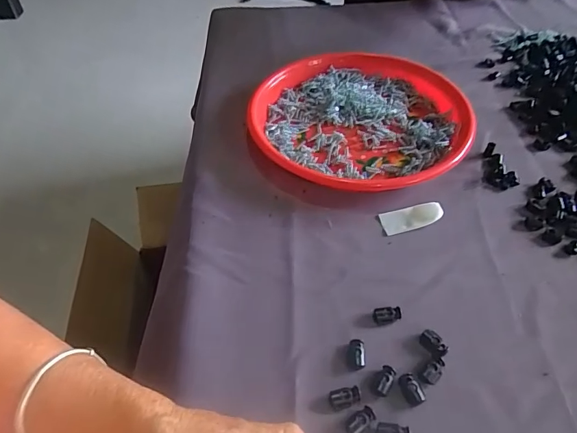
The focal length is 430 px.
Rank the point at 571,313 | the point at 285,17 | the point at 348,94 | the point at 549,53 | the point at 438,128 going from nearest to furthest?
the point at 571,313 → the point at 438,128 → the point at 348,94 → the point at 549,53 → the point at 285,17

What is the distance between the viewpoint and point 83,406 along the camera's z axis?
0.22 meters

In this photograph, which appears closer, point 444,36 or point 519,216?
point 519,216

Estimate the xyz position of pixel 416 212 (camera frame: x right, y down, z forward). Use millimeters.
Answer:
(120, -4, 401)

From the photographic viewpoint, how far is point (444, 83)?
50.1 centimetres

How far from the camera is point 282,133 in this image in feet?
1.56

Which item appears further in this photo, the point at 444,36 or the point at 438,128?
the point at 444,36

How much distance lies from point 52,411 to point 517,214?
1.291 feet

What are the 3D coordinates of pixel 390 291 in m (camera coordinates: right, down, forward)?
(0.083, 0.061, 0.353)

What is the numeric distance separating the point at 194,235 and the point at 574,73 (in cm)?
48.8

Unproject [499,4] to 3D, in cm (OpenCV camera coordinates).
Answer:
(32.6, -32.7, 66.5)

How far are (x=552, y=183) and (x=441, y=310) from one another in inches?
7.60

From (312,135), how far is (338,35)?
29.2 cm

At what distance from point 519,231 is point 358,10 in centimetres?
47.2

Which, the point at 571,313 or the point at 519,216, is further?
the point at 519,216

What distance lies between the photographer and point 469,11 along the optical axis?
2.160 feet

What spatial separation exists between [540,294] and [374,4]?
545 millimetres

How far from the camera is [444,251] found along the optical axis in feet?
1.23

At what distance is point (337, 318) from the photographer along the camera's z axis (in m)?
0.34

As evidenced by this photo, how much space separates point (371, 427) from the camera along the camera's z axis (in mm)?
284

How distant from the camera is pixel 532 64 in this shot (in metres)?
0.55

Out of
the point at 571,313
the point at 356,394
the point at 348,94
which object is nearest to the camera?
the point at 356,394

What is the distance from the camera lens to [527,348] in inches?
12.54
